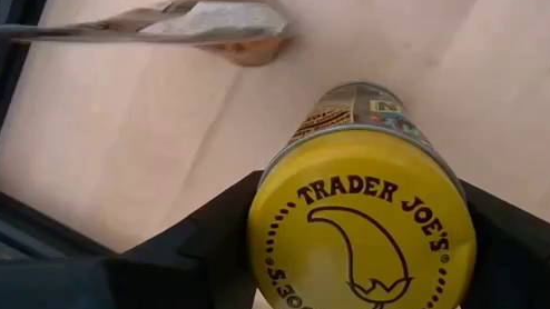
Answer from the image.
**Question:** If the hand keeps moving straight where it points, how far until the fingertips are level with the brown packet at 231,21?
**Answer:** 1.4 in

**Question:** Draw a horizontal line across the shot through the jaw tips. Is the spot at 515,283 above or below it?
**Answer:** below

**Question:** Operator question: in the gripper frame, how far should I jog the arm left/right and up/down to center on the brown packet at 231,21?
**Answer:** left 1.6 in, then up 1.9 in

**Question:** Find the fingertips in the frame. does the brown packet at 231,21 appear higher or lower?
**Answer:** higher

